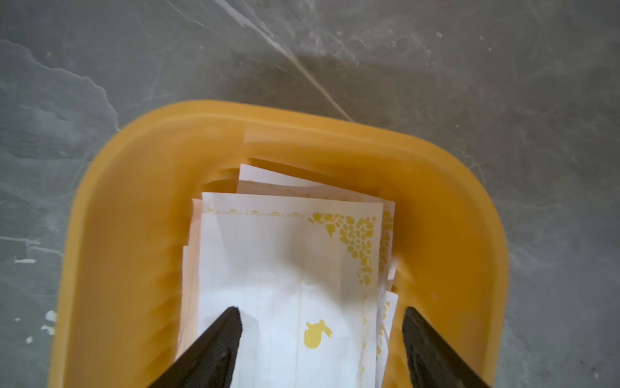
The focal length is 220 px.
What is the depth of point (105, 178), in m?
0.083
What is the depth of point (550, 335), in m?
0.155
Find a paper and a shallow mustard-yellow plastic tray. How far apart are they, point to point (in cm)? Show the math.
Paper: pixel (289, 260), depth ~ 11.5 cm
Shallow mustard-yellow plastic tray: pixel (117, 220), depth ~ 9.4 cm
Difference in the image plane ~ 7.5 cm
Depth difference = 11.5 - 9.4 = 2.1 cm
Total distance = sqrt(difference in the image plane**2 + depth difference**2) = sqrt(7.5**2 + 2.1**2) = 7.8 cm
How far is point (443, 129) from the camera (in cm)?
15.3
